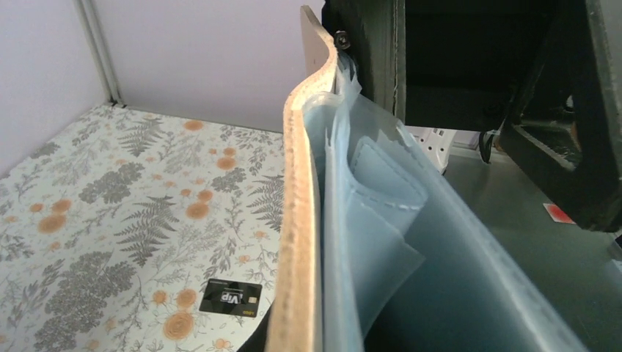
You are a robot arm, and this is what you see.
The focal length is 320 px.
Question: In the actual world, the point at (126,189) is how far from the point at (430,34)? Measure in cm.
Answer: Roughly 64.7cm.

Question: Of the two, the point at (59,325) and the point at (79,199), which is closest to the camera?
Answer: The point at (59,325).

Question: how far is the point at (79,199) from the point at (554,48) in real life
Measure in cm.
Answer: Roughly 70.9cm.

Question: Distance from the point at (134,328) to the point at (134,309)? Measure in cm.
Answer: Roughly 2.9cm.

